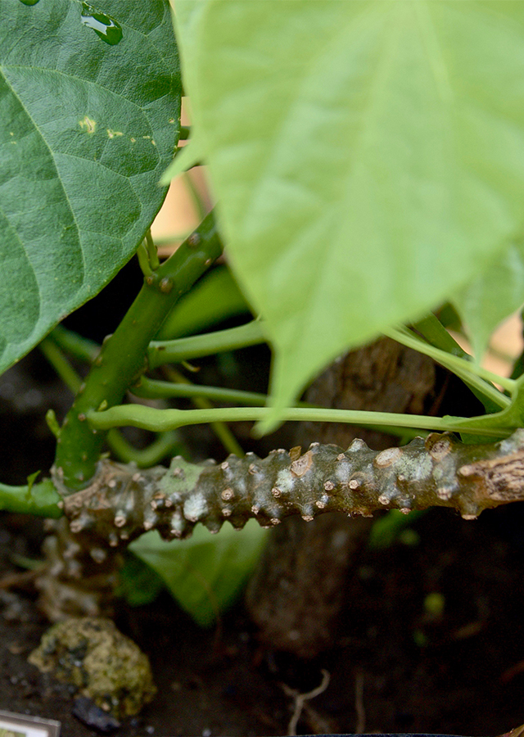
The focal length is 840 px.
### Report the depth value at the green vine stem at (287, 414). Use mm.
148 mm

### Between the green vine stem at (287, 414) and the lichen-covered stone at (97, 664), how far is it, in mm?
104 mm

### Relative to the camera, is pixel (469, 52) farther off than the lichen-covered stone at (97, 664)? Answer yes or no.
no

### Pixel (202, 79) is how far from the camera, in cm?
11.3 cm

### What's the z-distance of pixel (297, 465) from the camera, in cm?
16.8 cm

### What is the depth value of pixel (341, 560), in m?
0.247 m

